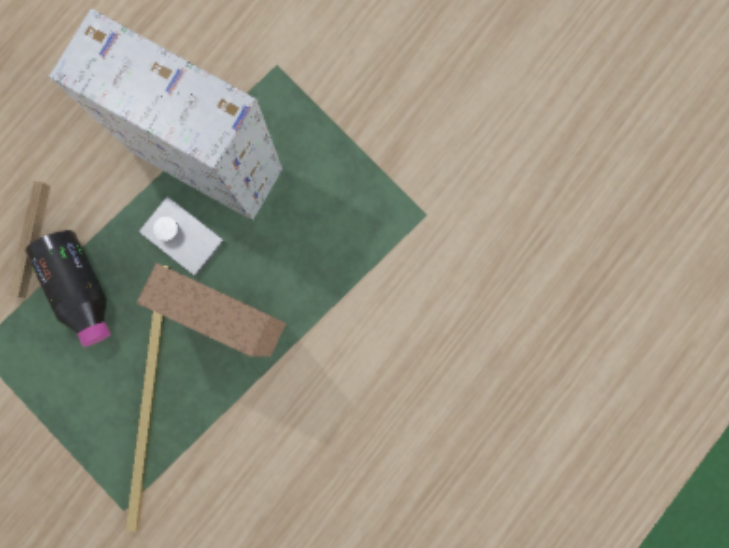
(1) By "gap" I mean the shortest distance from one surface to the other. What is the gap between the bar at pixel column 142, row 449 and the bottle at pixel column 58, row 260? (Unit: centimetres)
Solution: 4
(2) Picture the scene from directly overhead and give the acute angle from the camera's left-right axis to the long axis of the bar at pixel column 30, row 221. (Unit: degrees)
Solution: 80
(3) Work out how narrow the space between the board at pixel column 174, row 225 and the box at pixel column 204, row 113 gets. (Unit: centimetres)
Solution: 2
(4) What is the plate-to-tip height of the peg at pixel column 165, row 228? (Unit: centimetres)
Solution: 2
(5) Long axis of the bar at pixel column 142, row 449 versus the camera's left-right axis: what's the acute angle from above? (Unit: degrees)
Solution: 85
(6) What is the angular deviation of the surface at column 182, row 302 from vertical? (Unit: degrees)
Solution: 90
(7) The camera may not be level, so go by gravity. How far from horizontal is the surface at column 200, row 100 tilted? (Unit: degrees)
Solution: 0
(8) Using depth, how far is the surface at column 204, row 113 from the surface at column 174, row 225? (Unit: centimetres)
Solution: 21
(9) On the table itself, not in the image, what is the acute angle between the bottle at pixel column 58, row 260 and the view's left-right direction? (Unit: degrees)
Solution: 63
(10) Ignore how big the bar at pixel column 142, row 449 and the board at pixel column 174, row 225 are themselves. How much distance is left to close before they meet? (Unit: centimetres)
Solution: 1
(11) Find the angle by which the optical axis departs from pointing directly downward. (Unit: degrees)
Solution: 7
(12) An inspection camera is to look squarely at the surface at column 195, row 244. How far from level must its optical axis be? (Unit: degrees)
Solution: 90
